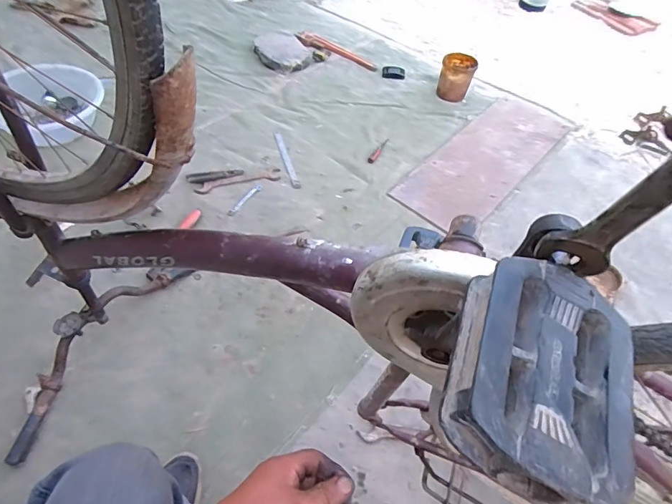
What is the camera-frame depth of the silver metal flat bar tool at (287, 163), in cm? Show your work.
Edge pixels: (275, 132), (297, 188)
Real size parallel to the image plane ≈ 18.5 cm
Size in the image = √((297 - 275)² + (188 - 132)²) = 60 px
Focal length ≈ 440 px
Distance = focal length × real size / size in the image = 440 × 18.5 / 60 = 135.7 cm
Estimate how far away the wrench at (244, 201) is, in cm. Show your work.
Edge pixels: (228, 215), (260, 185)
Real size parallel to the image plane ≈ 12.4 cm
Size in the image = √((260 - 228)² + (215 - 185)²) = 44 px
Distance = focal length × real size / size in the image = 440 × 12.4 / 44 = 124.0 cm
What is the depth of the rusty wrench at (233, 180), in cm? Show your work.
Edge pixels: (194, 189), (281, 173)
Real size parallel to the image plane ≈ 25.6 cm
Size in the image = √((281 - 194)² + (189 - 173)²) = 88 px
Distance = focal length × real size / size in the image = 440 × 25.6 / 88 = 128.0 cm
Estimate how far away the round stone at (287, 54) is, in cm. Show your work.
Edge pixels: (253, 49), (313, 49)
Real size parallel to the image plane ≈ 22.3 cm
Size in the image = 313 - 253 = 60 px
Distance = focal length × real size / size in the image = 440 × 22.3 / 60 = 163.5 cm
